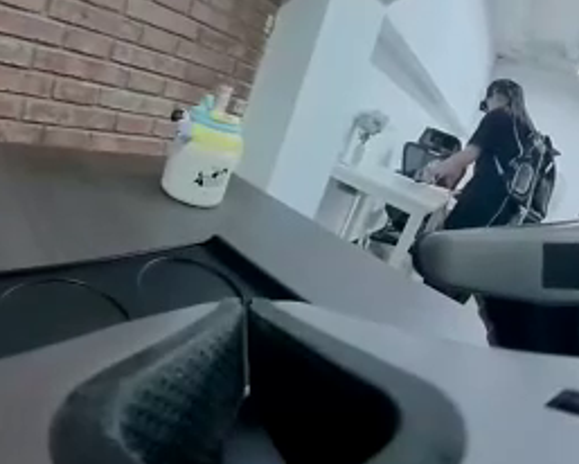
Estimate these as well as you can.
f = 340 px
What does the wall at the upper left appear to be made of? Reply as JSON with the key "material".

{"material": "brick"}

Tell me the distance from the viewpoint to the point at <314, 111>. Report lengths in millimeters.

approximately 1107 mm

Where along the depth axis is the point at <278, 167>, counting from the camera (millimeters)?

approximately 1102 mm

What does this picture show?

A tilted view over a dark tabletop shows a white jar-like container with a colourful top near a brick wall, while a person wearing a backpack stands at a white table in the background.

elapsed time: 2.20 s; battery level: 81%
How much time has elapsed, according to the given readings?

The elapsed time is 2.20 s.

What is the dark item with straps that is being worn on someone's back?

A backpack

